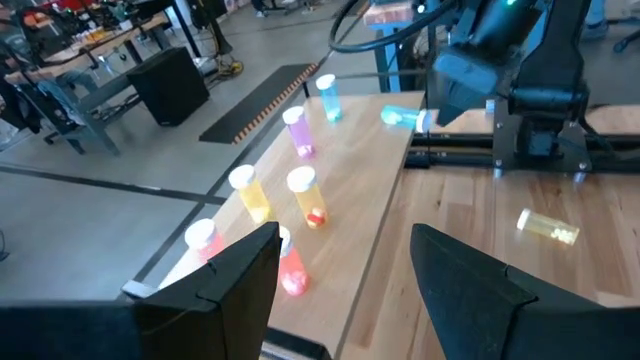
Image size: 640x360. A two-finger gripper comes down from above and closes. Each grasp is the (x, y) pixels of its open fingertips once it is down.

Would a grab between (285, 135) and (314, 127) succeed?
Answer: Yes

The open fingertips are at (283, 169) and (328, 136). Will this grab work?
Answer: No

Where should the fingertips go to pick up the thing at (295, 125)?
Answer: [[282, 138], [317, 126]]

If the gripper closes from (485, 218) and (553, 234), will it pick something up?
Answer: No

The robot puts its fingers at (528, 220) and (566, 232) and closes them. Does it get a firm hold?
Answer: No

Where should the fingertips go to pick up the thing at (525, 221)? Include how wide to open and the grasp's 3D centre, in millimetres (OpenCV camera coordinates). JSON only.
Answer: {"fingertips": [[512, 216], [584, 236]], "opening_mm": 80, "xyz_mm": [294, 57, 419]}

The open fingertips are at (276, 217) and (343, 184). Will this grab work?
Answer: Yes

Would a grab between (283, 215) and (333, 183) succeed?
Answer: Yes

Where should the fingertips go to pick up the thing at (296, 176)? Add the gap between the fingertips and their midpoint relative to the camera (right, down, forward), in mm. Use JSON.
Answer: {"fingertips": [[286, 207], [332, 190]], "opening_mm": 47, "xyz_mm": [-12, 16, 315]}

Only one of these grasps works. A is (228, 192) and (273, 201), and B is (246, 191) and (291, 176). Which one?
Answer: A

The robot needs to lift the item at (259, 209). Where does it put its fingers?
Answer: [[234, 195], [271, 191]]

